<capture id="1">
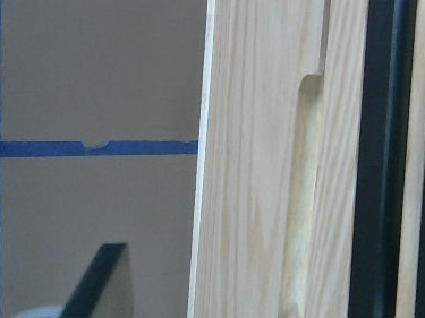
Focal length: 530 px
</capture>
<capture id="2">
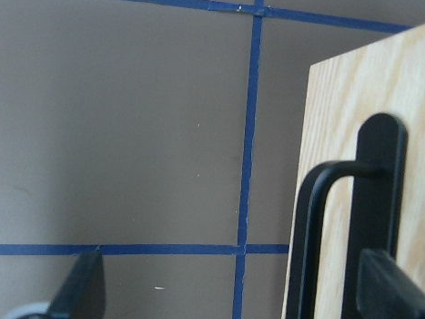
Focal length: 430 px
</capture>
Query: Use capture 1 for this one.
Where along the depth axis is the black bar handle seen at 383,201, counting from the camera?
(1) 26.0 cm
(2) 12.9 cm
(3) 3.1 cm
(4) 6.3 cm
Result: 2
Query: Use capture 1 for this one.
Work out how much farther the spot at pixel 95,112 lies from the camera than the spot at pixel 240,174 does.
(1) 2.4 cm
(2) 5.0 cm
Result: 2
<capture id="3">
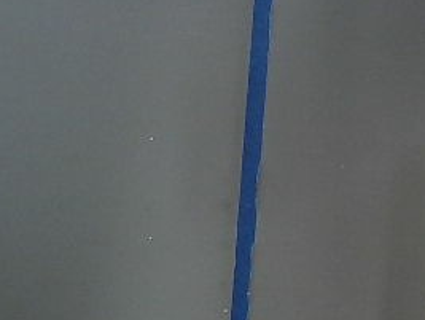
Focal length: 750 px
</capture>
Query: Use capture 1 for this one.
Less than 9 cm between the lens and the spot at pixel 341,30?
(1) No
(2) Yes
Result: 1
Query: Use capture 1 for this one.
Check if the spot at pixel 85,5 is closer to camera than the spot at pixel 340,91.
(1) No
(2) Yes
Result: 1
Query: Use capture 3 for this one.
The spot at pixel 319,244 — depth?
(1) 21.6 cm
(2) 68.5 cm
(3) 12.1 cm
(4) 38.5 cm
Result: 4
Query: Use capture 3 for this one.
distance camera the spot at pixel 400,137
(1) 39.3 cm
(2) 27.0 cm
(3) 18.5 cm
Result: 1
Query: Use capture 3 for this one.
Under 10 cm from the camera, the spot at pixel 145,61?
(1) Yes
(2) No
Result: 2
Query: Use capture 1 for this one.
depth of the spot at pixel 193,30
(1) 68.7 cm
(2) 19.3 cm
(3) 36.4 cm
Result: 3
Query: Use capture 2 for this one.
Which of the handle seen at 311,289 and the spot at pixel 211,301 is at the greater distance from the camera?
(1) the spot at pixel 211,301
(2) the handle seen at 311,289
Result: 1
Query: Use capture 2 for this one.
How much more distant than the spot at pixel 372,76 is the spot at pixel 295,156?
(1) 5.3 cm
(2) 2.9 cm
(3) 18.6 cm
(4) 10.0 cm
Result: 3
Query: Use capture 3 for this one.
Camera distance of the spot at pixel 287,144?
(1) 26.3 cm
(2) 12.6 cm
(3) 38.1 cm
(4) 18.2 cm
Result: 3
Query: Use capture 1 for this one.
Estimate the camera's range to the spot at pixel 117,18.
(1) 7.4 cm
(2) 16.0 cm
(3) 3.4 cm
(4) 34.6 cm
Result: 4
